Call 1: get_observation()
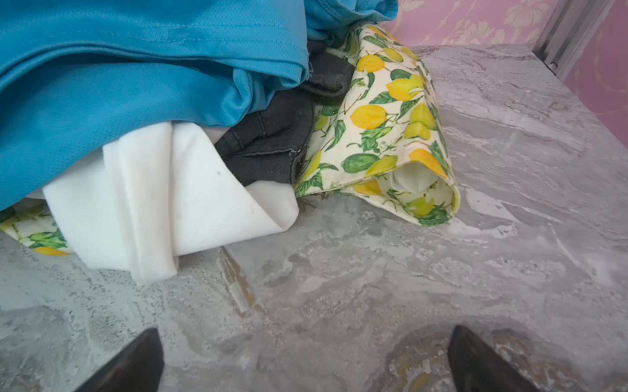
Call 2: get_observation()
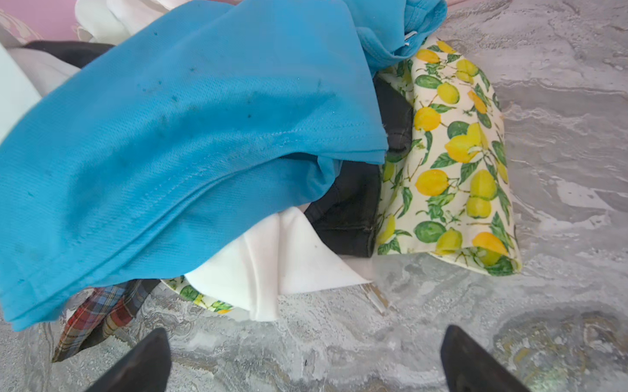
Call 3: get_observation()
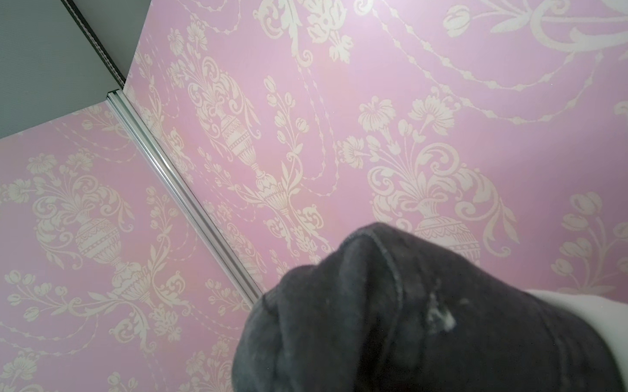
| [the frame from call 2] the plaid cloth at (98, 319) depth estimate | 32.2 cm |
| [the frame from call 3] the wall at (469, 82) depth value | 28.6 cm |
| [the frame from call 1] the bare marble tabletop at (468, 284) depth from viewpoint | 18.7 cm |
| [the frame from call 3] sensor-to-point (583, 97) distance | 24.7 cm |
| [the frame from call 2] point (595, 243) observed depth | 23.7 cm |
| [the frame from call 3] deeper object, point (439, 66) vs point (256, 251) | point (256, 251) |
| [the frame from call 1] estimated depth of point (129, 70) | 15.2 cm |
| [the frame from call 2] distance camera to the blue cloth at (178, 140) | 15.3 cm |
